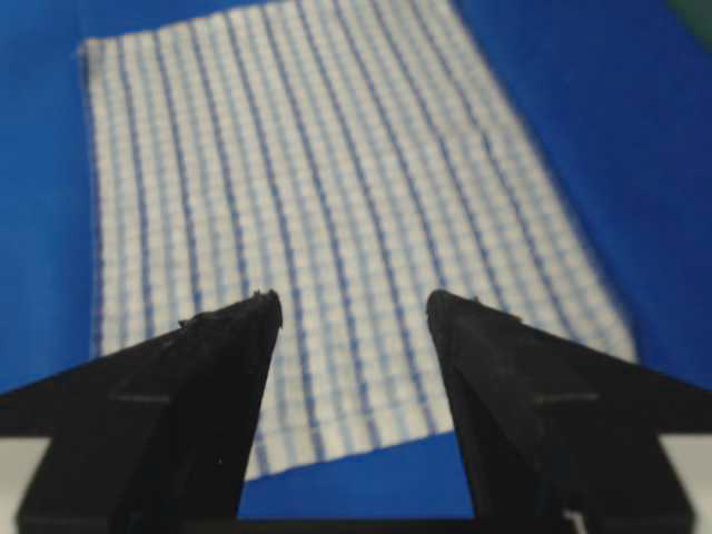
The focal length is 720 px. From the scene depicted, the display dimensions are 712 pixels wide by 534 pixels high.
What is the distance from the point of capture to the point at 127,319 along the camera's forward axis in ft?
1.267

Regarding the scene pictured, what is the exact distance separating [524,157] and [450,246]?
8.2 centimetres

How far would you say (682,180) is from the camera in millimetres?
416

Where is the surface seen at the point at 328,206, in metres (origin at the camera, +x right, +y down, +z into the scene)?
(-0.013, -0.042, 0.422)

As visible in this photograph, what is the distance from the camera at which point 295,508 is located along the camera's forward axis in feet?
1.060

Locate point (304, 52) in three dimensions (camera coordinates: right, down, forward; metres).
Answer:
(-0.033, -0.157, 0.505)

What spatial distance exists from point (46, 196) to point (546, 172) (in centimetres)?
30.3

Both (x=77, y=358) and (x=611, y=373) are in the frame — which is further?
(x=77, y=358)

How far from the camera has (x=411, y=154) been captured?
0.441 m

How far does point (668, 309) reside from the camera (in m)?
0.367

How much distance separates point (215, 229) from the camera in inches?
16.45

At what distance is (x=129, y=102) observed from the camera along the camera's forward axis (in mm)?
487

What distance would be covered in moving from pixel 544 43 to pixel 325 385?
0.960 feet

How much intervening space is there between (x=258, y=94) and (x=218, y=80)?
0.033 m

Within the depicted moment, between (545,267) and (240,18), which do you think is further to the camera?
(240,18)

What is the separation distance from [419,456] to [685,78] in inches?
12.19

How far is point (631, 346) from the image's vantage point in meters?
0.356

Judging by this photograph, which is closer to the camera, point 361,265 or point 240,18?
point 361,265

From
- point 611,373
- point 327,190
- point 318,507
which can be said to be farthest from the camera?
point 327,190

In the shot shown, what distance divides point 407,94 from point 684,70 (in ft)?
0.592

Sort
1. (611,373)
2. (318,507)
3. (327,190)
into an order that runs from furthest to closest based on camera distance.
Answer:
(327,190) → (318,507) → (611,373)

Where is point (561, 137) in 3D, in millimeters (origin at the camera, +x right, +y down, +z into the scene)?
(128, -86, 442)

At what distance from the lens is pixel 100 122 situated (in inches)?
18.80
